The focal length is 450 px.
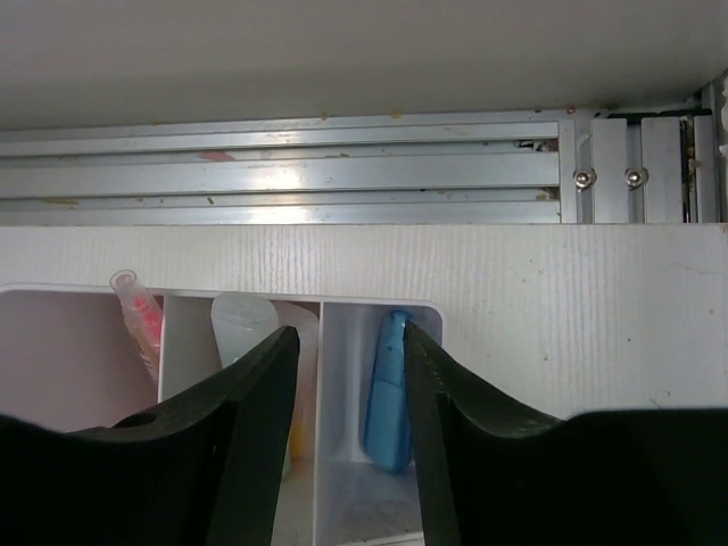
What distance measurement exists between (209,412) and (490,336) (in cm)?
19.7

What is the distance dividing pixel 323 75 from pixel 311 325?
15.3 cm

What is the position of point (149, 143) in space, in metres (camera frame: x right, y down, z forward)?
(-0.147, -0.090, 0.303)

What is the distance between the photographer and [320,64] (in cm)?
23.8

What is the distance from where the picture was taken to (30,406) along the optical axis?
144 millimetres

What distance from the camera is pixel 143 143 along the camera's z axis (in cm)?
30.3

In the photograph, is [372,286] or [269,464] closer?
[269,464]

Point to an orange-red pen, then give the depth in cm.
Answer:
[139, 317], 14.8 cm

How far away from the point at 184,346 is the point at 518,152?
22.0 centimetres

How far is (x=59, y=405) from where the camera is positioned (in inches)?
5.96

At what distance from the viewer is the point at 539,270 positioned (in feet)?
0.82

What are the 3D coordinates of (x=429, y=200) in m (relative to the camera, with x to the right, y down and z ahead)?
(0.039, -0.047, 0.280)

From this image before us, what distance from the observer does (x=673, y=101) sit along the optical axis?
0.27 metres

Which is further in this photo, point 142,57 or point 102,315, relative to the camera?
point 142,57

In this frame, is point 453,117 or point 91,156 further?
point 91,156

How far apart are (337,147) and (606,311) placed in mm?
187

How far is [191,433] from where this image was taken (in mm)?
64

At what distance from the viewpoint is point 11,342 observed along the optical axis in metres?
0.14

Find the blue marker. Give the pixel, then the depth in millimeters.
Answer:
[389,393], 237 millimeters
